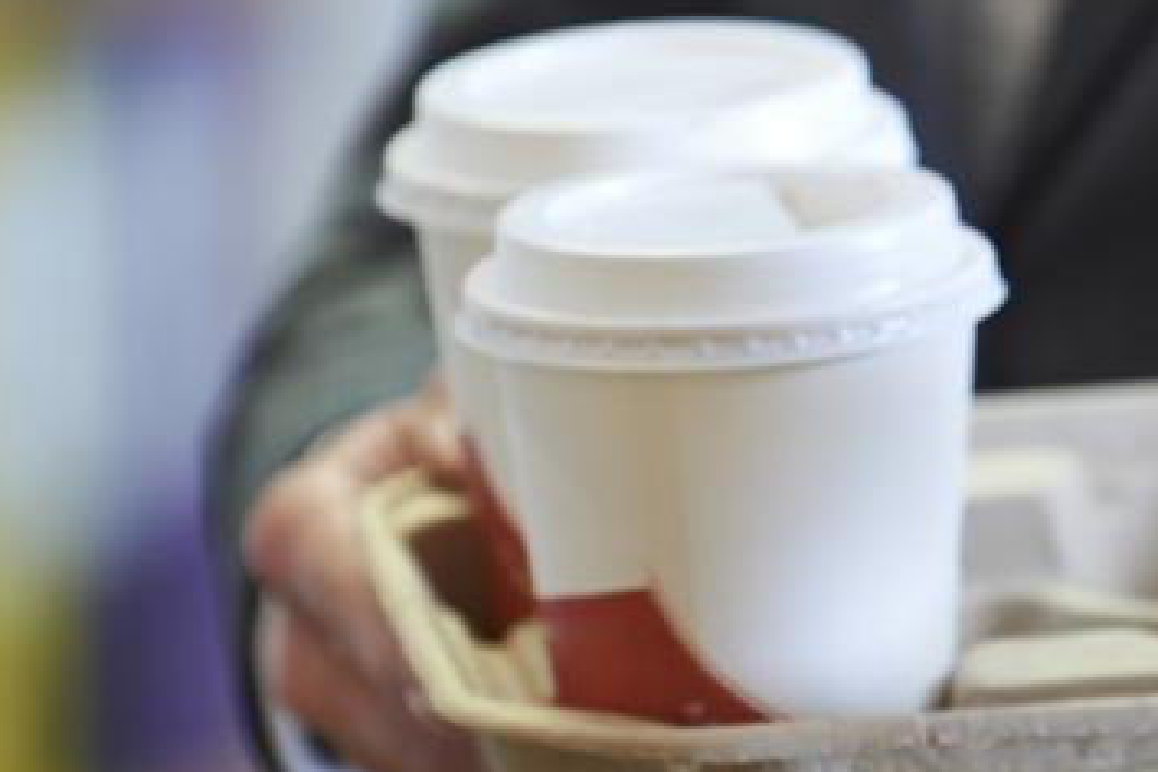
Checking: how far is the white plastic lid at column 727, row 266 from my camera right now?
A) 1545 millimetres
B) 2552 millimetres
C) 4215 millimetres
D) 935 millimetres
D) 935 millimetres
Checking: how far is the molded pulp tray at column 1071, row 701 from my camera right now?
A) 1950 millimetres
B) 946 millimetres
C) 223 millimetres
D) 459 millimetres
B) 946 millimetres
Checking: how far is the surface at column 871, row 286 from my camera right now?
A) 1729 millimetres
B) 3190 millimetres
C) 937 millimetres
C) 937 millimetres
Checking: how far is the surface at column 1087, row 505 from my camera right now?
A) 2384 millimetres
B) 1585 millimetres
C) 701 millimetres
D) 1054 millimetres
D) 1054 millimetres
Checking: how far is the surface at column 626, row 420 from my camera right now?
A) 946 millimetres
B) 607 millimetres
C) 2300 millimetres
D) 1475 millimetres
A) 946 millimetres
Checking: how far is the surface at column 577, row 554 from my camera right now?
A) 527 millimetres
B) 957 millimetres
B) 957 millimetres
